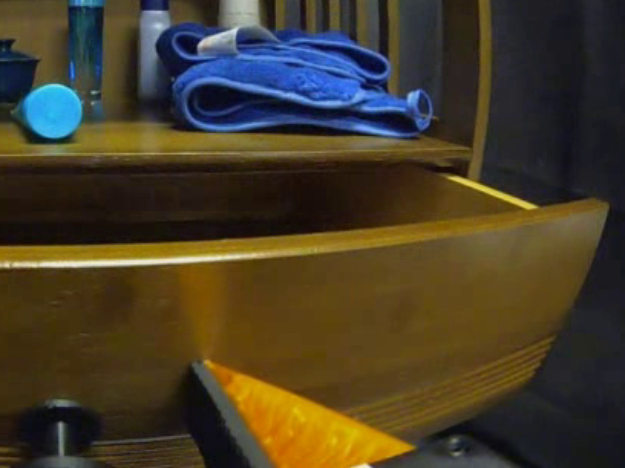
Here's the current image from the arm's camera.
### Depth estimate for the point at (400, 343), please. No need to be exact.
Roughly 19 cm from the viewpoint.

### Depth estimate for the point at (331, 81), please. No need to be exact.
Roughly 32 cm from the viewpoint.

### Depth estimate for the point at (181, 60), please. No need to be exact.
Roughly 31 cm from the viewpoint.

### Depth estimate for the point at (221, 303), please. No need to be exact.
Roughly 15 cm from the viewpoint.

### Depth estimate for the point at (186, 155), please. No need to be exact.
Roughly 25 cm from the viewpoint.

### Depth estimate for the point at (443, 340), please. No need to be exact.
Roughly 21 cm from the viewpoint.

